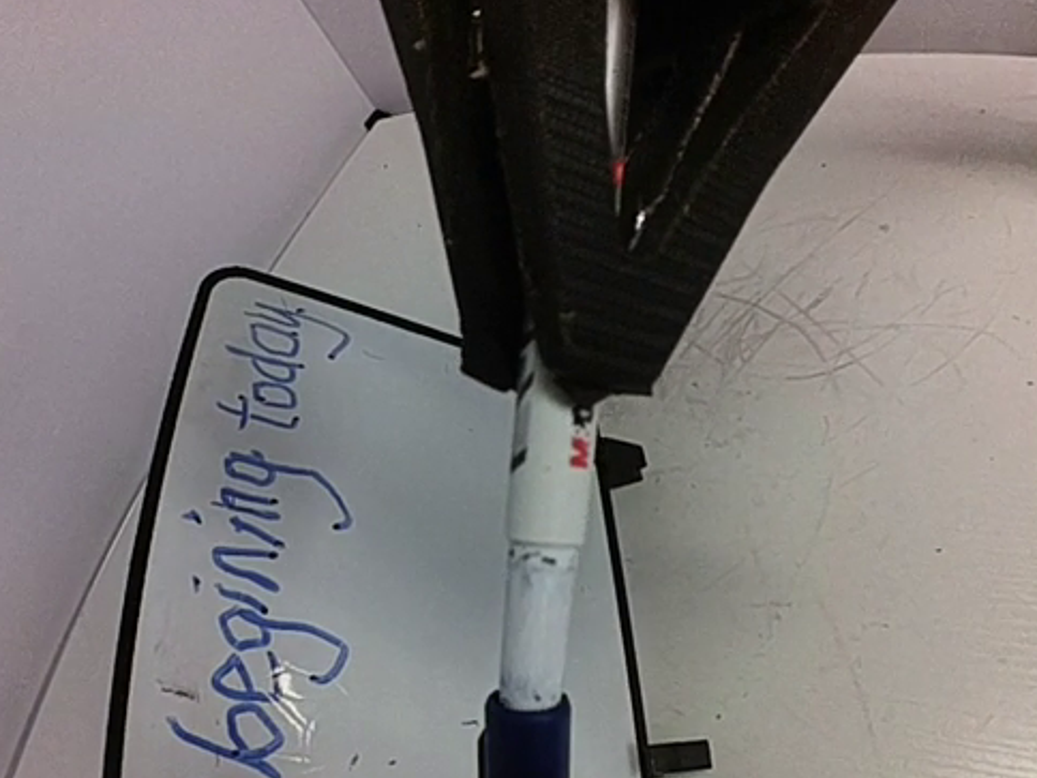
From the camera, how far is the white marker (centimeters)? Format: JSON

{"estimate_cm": 8.4}

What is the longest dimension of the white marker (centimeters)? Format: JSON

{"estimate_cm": 3.8}

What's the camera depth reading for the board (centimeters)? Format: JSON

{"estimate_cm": 23.8}

